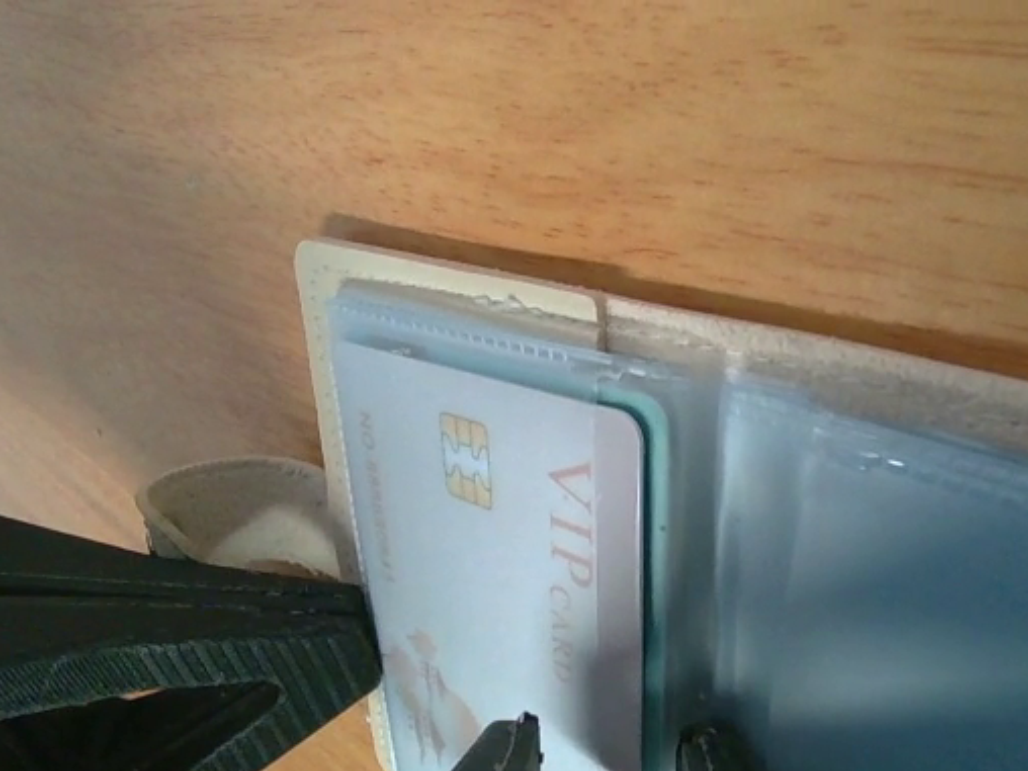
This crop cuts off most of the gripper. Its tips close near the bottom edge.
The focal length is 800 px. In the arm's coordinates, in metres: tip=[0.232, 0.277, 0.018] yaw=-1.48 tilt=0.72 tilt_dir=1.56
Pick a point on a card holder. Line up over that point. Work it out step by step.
Card holder: pixel (962, 591)
Going straight down, the gripper lands at: (615, 756)
Offset right in the image ≈ 0.034 m
Offset up in the image ≈ 0.034 m
Image right, in the arm's axes = (cos(yaw), sin(yaw)) = (cos(-1.48), sin(-1.48)) = (0.091, -0.996)
Image up, in the arm's axes = (-sin(yaw), cos(yaw)) = (0.996, 0.091)
Move = offset right × image right + offset up × image up = 0.034 × (0.091, -0.996) + 0.034 × (0.996, 0.091) = (0.037, -0.031) m
New position = tip + move = (0.232, 0.277) + (0.037, -0.031) = (0.269, 0.246) m
Distance to move = √(0.037² + (-0.031)²) = 0.048 m
Lined up before the move (within 0.02 m)? 0.048 ≥ 0.02, so no
